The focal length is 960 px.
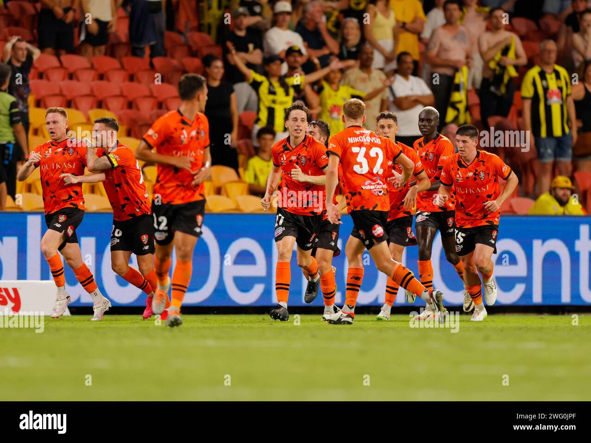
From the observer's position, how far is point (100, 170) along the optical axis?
1083 centimetres

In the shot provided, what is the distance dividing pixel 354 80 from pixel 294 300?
4.71 metres

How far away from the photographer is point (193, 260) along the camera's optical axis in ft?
43.5

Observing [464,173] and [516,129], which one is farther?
[516,129]

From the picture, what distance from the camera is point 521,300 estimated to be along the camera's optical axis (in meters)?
13.7

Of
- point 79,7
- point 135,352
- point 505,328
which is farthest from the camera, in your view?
point 79,7

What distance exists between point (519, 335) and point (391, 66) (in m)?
8.92

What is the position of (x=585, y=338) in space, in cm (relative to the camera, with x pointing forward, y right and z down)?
(890, 270, 109)

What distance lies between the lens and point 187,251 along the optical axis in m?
8.99

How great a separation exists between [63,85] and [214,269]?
198 inches

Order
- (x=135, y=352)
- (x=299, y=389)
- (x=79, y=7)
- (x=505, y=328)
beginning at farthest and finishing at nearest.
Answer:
(x=79, y=7), (x=505, y=328), (x=135, y=352), (x=299, y=389)

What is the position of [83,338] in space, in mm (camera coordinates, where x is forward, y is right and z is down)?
(8481, -1880, 1032)

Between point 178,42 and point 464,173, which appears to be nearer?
point 464,173

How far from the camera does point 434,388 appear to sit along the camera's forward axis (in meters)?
5.60

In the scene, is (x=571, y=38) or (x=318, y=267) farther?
(x=571, y=38)

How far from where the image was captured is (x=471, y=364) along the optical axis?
6818 millimetres

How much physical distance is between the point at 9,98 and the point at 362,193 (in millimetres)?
6859

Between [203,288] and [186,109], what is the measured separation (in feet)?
15.2

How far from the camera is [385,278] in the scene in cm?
1358

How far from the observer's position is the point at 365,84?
16.4 metres

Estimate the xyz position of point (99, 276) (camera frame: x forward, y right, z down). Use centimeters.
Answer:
(1298, -265, 74)

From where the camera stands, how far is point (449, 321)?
37.0 feet

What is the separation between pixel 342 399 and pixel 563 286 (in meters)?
9.23
